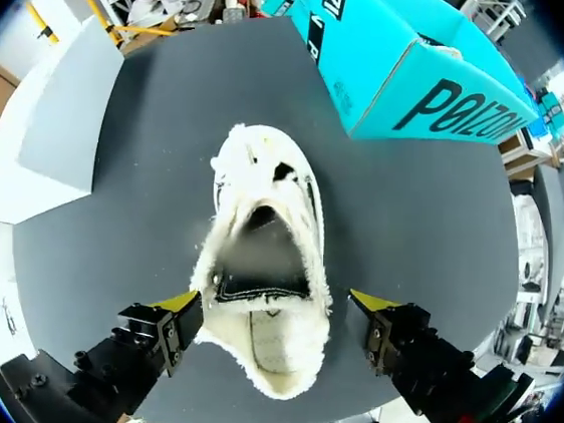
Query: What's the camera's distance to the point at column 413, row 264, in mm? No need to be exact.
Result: Around 218 mm.
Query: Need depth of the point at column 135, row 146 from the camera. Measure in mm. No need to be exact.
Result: Around 222 mm.
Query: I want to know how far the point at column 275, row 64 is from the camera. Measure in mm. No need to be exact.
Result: Around 252 mm.
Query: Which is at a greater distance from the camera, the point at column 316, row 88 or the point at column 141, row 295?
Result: The point at column 316, row 88.
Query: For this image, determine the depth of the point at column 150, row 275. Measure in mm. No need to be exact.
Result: Around 200 mm.
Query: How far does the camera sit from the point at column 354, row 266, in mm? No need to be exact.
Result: Around 214 mm.
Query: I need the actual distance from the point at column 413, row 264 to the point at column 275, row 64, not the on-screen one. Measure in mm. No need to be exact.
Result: Around 325 mm.
